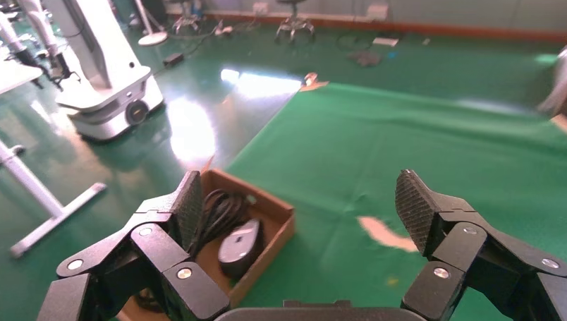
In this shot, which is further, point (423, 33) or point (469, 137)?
point (423, 33)

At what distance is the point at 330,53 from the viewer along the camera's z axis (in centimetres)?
267.8

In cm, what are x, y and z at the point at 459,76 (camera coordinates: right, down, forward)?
(124.2, -59.3, 216.8)

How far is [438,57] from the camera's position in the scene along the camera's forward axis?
2405mm

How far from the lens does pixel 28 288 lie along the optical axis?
1.349 m

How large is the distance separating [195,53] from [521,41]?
2832 millimetres

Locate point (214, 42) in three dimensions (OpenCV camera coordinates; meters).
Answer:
(-0.713, -1.223, 3.182)

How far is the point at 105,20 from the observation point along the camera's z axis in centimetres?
178.1

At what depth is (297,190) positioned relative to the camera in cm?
55.2

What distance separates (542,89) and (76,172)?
2983mm

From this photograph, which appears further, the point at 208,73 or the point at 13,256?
the point at 208,73

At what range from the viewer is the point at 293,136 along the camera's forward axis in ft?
2.195

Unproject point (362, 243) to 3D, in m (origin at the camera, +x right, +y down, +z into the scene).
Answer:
(0.118, 0.125, 0.460)

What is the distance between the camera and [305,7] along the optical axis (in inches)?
126.25

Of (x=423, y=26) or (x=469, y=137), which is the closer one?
(x=469, y=137)

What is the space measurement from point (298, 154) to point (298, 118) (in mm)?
129

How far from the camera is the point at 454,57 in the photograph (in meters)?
2.378

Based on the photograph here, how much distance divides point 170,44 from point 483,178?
3.441 m

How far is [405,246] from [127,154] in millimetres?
1930

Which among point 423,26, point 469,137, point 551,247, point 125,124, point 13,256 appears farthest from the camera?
point 423,26

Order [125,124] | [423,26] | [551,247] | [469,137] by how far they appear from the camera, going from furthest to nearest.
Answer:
1. [423,26]
2. [125,124]
3. [469,137]
4. [551,247]

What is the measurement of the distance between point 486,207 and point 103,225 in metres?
1.666

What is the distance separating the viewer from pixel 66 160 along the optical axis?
1.988 meters
